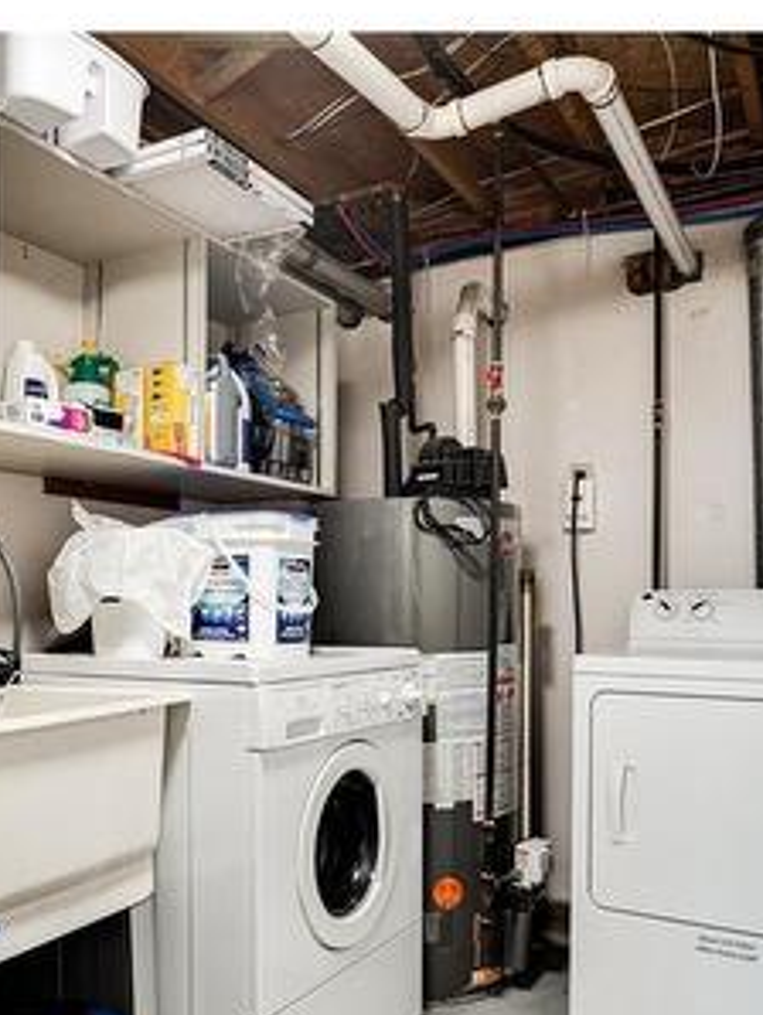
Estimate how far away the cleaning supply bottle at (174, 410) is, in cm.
211.1
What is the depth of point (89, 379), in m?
2.100
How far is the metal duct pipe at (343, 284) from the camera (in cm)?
281.9
